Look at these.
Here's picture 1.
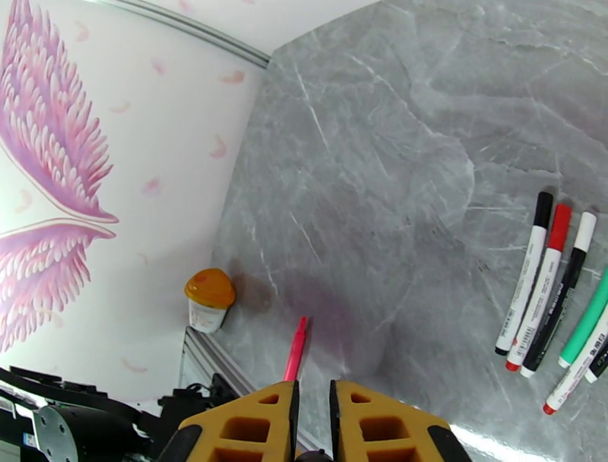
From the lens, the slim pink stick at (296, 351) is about 42.4 cm away.
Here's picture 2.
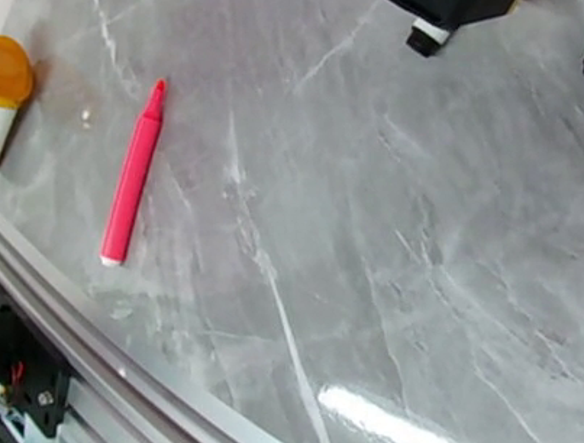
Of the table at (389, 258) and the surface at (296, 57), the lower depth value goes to the table at (389, 258).
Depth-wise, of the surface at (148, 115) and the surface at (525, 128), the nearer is the surface at (525, 128).
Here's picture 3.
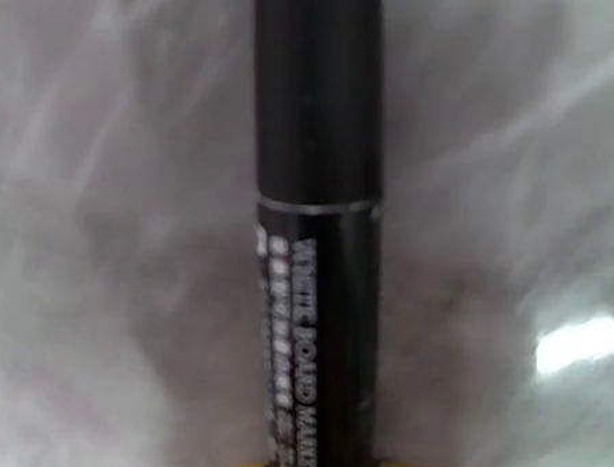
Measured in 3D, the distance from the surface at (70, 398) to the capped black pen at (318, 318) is 5.9 cm.
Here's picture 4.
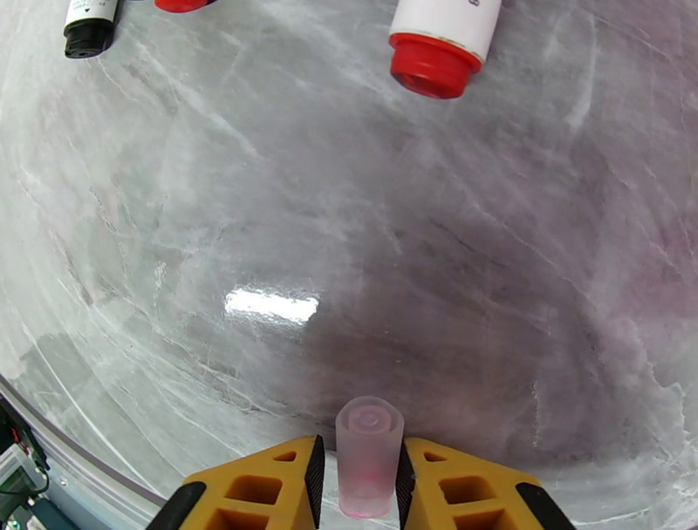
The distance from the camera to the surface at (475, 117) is 6.2 cm.
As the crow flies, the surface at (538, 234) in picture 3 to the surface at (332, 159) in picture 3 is 3.4 cm.
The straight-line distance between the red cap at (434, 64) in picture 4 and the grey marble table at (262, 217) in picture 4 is 4.8 cm.
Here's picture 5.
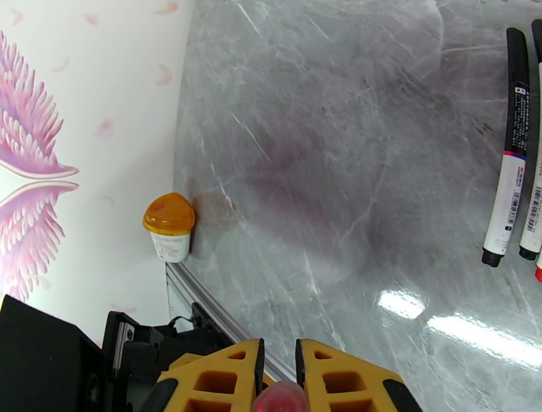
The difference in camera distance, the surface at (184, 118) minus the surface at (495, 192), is 41.0 cm.
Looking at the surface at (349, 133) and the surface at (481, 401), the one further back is the surface at (349, 133).
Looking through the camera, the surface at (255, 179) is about 33.9 cm away.
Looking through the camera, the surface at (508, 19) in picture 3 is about 6.8 cm away.
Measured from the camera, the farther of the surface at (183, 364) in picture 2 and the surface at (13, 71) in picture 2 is the surface at (13, 71) in picture 2.
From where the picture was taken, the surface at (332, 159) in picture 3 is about 6.2 cm away.
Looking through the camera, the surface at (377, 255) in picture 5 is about 21.1 cm away.
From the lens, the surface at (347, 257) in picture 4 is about 7.6 cm away.
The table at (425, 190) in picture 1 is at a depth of 33.3 cm.
